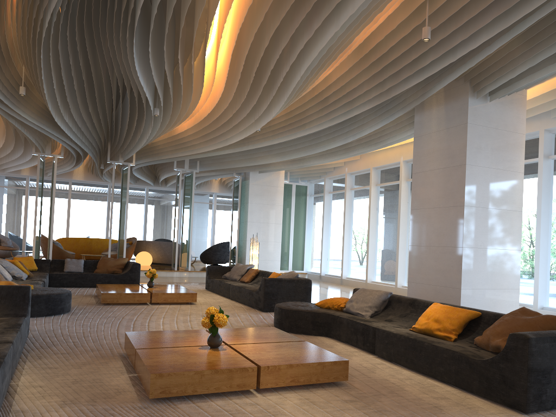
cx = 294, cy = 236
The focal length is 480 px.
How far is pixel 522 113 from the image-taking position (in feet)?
25.4

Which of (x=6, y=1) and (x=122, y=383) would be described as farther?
(x=6, y=1)

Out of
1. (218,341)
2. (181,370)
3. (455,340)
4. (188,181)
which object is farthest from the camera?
(188,181)

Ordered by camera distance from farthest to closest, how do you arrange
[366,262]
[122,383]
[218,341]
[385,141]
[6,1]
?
1. [366,262]
2. [385,141]
3. [6,1]
4. [218,341]
5. [122,383]

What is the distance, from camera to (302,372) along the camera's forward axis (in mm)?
3817

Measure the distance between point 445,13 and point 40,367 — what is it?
5.43 meters

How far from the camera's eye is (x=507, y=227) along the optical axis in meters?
7.62

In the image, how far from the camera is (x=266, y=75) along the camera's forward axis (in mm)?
7437

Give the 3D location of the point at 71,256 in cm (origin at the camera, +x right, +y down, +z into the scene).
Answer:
(-739, 65, 1597)

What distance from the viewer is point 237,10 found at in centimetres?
655

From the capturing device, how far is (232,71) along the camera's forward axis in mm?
9078

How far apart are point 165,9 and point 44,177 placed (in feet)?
47.2

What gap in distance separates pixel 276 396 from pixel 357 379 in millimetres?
892

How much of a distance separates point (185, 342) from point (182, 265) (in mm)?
11957

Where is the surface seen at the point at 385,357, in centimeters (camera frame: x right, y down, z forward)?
(93, 125, 497)

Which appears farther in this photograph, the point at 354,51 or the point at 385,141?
the point at 385,141

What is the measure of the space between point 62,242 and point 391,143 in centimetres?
1280

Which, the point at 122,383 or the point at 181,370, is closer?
the point at 181,370

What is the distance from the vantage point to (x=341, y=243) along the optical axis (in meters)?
15.6

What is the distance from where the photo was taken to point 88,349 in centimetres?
484

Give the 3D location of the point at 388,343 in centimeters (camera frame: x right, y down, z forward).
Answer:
(96, 109, 492)

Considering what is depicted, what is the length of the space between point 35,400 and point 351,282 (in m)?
11.7

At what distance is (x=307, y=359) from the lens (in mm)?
3945
